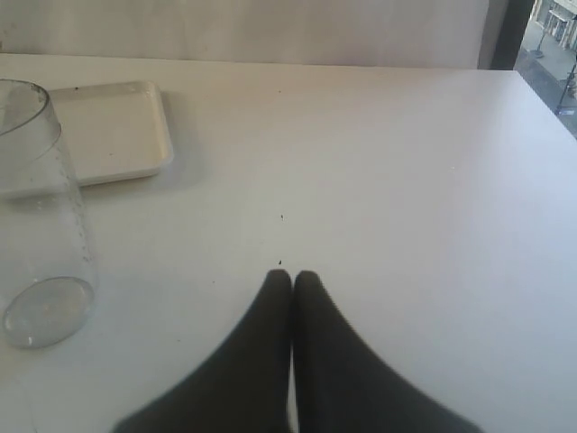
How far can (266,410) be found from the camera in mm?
60

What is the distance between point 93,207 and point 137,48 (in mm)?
390

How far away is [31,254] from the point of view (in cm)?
25.9

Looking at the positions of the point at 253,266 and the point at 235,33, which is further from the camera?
the point at 235,33

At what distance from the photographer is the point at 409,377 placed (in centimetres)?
28.3

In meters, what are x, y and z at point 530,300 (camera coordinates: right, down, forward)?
(0.181, 0.078, 0.335)

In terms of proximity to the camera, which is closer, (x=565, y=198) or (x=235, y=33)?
(x=565, y=198)

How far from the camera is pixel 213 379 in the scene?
0.069 metres

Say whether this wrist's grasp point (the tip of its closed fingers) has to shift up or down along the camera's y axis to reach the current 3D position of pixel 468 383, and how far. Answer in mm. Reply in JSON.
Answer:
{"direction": "down", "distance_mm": 83}

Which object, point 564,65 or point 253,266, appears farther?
point 564,65

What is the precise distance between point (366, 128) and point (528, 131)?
0.199 m

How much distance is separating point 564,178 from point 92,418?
1.565 feet

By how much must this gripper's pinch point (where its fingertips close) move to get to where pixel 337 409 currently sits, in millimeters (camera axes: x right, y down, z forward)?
(5, -5, -60)

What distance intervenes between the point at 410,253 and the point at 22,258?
28.0 cm

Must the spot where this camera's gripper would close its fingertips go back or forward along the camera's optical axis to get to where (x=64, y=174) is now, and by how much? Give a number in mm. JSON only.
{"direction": "forward", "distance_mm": 141}

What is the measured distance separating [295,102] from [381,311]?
359 mm

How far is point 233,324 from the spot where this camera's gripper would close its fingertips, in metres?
0.204

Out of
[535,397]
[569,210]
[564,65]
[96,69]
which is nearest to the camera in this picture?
[535,397]

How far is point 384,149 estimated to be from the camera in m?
0.510

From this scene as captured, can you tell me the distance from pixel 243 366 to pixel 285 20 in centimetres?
67.3

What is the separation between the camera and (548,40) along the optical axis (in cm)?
264.9

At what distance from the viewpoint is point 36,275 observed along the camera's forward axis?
268 millimetres

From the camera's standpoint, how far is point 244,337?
0.083m

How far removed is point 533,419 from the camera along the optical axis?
26.2 centimetres

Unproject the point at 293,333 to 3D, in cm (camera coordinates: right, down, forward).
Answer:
(0.1, 2.9, 9.4)

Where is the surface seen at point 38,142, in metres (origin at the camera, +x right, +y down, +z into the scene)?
(-0.131, -0.028, 0.236)

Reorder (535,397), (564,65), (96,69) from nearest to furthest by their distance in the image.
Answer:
(535,397), (96,69), (564,65)
